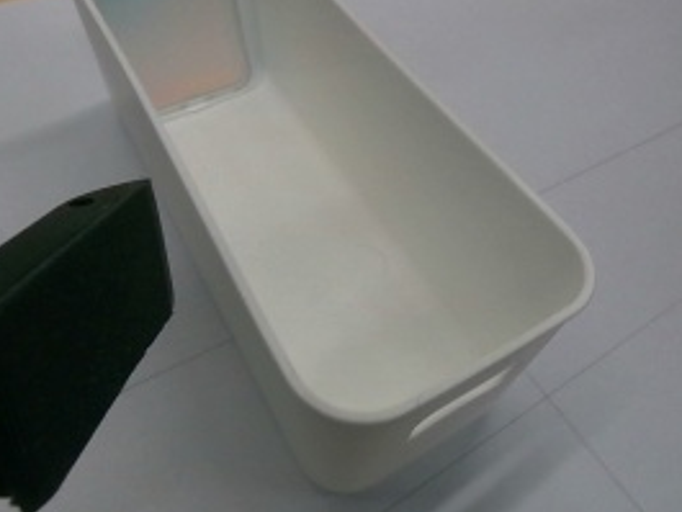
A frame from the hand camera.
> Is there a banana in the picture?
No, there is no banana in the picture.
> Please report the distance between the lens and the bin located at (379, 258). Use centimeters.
27.3 centimetres from the camera.
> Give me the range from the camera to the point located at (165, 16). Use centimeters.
Around 31.8 centimetres.
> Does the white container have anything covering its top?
No, its top is open.
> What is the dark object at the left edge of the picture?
It looks like a finger of the gripper.
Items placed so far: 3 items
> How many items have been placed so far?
3 items have been placed so far.
